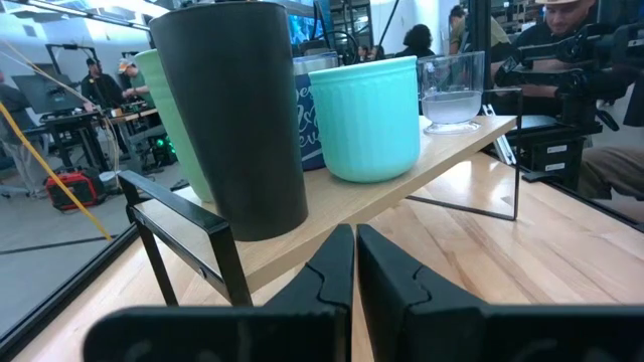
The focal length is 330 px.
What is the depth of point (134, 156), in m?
4.934
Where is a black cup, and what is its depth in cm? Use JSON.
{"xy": [222, 43], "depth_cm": 15.7}
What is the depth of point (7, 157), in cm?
451.5
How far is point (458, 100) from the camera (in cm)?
35.9
